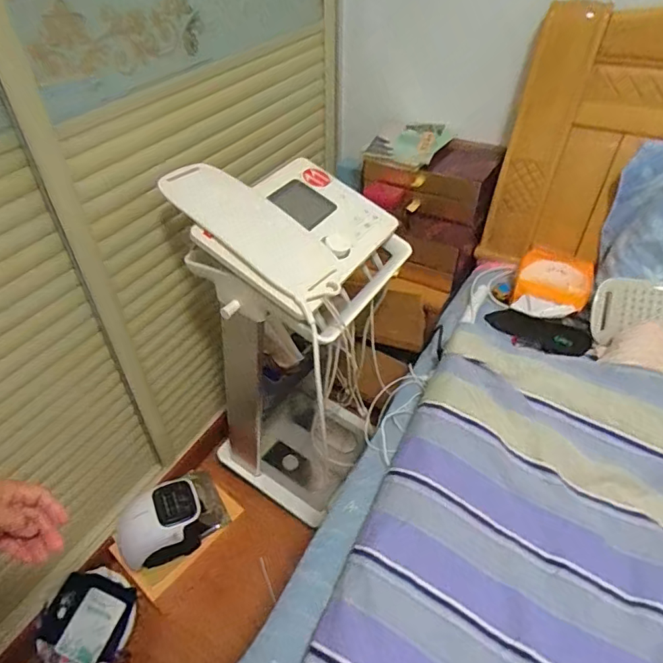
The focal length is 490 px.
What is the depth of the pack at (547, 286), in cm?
112.6
